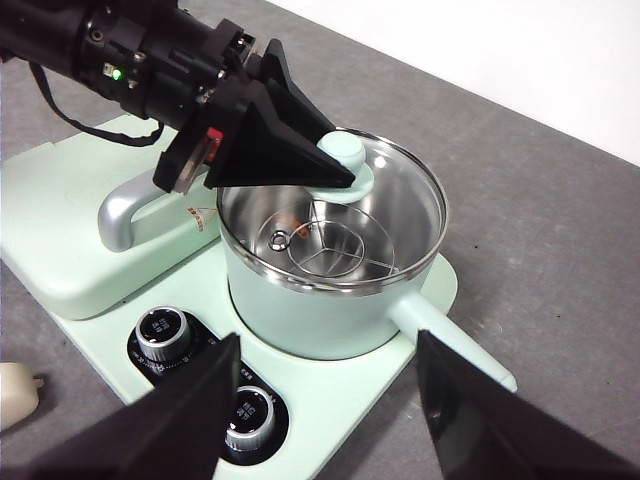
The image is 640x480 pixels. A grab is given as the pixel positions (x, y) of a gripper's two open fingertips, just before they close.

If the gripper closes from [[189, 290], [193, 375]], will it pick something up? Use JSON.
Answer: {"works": false, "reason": "slips"}

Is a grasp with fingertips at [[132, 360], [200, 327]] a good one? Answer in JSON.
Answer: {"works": true}

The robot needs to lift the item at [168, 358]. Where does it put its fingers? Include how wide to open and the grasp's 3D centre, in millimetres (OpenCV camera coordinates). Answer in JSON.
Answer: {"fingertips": [[156, 295], [170, 390]], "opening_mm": 78, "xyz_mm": [-115, 70, 315]}

